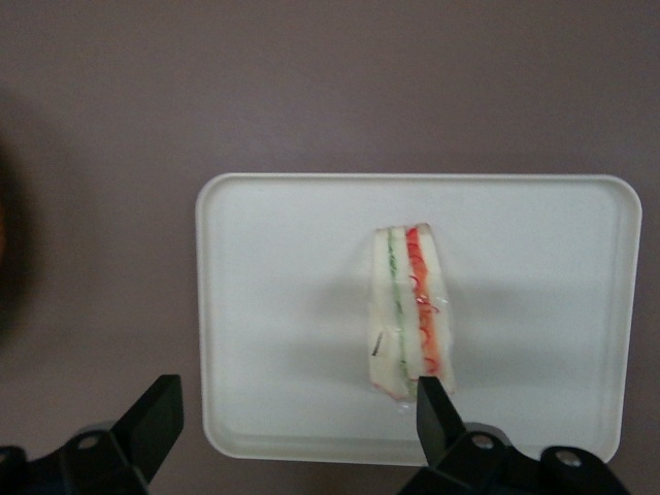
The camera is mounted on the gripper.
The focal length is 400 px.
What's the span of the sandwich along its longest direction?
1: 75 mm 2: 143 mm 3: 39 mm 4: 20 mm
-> 2
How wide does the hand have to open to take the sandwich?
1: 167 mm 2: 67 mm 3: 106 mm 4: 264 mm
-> 2
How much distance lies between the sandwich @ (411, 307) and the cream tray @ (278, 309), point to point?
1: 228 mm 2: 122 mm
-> 2
